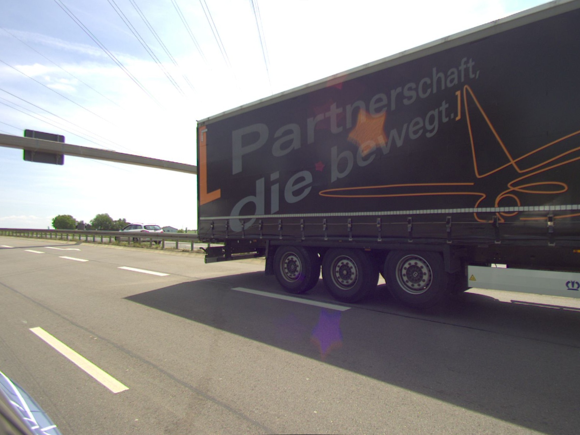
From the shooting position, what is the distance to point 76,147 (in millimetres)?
25374

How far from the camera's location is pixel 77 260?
14906 millimetres

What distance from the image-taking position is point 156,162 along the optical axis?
29.4 meters

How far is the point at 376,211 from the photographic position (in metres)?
5.73

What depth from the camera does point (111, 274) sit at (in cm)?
1055

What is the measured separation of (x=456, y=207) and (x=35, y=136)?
28.2 m

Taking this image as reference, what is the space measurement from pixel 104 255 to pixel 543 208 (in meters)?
17.4

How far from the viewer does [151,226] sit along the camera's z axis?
24911mm

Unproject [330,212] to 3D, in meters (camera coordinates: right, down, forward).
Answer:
(0.73, -0.08, 6.36)

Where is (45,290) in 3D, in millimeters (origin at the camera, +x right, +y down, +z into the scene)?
(-5406, 1560, 8269)

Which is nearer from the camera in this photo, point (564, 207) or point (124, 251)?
point (564, 207)

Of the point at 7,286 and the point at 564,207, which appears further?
the point at 7,286

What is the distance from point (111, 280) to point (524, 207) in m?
9.33

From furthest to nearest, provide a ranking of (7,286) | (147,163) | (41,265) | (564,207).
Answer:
1. (147,163)
2. (41,265)
3. (7,286)
4. (564,207)

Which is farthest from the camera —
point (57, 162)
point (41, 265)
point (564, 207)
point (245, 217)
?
point (57, 162)

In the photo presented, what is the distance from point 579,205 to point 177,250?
53.8 ft

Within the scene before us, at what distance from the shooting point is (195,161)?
9185 millimetres

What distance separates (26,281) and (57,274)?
1.31 m

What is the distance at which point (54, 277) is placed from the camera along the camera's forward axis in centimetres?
1013

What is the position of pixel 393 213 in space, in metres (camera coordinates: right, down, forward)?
(1.60, -0.06, 5.54)

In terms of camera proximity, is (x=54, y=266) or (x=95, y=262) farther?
(x=95, y=262)

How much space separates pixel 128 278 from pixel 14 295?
2.44 meters

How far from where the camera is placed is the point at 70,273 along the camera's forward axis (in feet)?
35.6
